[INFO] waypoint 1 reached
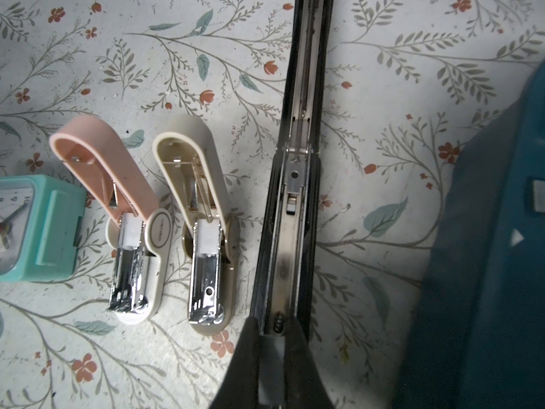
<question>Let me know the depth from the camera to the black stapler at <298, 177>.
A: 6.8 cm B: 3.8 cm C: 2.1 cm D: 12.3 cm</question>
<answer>D</answer>
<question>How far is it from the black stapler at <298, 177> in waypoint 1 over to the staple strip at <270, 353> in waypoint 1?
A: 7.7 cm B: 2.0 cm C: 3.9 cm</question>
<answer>A</answer>
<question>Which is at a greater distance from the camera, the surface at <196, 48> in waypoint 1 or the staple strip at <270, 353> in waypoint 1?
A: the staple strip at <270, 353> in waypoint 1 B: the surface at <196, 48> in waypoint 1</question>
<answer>B</answer>
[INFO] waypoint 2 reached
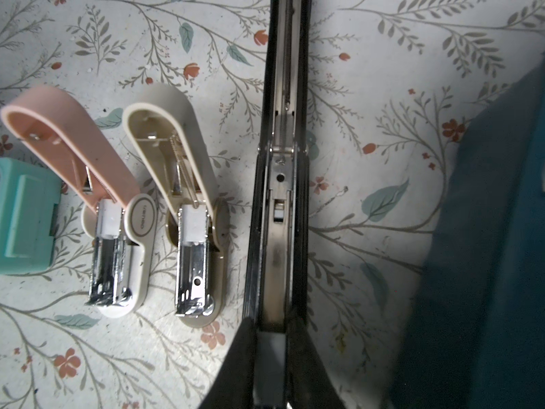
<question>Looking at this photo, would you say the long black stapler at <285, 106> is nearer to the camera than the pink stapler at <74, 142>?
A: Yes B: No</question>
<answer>B</answer>
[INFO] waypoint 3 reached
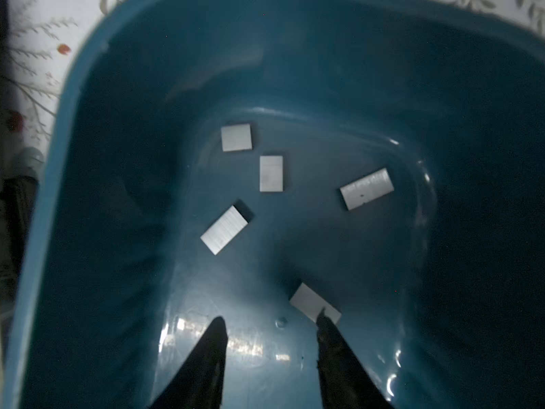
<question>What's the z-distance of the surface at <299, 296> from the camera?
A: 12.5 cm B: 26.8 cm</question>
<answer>A</answer>
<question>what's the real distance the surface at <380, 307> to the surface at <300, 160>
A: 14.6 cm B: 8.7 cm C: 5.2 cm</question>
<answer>B</answer>
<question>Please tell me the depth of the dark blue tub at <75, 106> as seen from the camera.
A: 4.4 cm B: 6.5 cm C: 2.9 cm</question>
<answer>B</answer>
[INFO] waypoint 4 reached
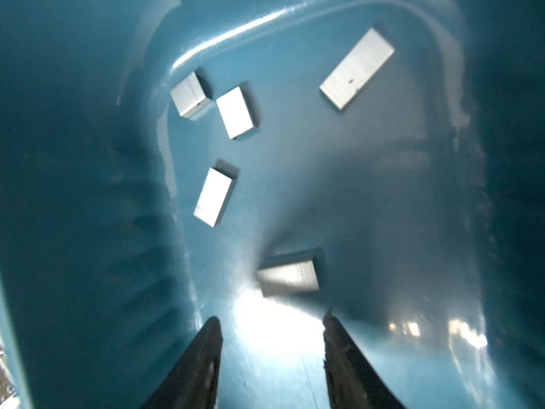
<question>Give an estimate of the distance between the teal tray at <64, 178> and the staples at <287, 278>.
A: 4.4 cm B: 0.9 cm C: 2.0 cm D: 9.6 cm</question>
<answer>D</answer>
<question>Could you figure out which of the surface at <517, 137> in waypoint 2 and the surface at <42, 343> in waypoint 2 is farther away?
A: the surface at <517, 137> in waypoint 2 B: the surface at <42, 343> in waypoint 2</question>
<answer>B</answer>
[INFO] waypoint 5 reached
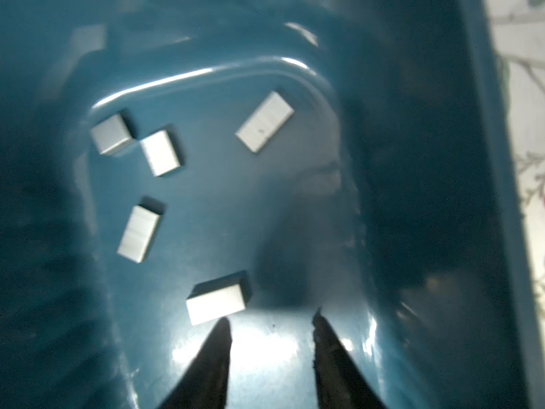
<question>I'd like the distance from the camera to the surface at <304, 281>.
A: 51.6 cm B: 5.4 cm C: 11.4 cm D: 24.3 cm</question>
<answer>C</answer>
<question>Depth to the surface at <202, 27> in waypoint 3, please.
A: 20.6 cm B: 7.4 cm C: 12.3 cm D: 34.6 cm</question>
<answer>B</answer>
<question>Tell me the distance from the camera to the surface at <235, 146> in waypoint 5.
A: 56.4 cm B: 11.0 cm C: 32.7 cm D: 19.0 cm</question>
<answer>B</answer>
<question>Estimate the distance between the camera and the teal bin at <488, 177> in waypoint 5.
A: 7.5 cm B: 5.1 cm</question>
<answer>B</answer>
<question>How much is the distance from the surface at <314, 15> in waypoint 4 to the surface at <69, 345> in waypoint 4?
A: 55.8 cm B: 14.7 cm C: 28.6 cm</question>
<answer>B</answer>
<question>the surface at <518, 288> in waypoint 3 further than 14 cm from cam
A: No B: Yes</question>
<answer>A</answer>
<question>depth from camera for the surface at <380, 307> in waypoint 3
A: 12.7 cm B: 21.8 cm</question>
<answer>A</answer>
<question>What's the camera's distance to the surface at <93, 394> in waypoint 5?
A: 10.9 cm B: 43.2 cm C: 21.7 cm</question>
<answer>A</answer>
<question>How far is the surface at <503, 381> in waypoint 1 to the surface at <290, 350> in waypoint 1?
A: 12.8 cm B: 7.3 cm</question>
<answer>A</answer>
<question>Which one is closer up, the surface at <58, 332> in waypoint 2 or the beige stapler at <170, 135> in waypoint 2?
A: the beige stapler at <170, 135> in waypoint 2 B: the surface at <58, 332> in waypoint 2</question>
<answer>A</answer>
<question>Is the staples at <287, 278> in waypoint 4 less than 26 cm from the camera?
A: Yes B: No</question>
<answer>A</answer>
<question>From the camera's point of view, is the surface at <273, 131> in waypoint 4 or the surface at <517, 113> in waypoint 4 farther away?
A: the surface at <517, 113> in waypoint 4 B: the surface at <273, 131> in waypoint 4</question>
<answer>B</answer>
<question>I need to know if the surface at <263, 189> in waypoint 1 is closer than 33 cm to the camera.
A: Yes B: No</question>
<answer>A</answer>
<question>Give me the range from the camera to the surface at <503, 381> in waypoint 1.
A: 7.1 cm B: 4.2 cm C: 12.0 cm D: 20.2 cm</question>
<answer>C</answer>
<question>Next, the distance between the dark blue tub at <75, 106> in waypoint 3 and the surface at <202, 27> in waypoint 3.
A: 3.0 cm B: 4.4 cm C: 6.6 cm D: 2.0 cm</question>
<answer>B</answer>
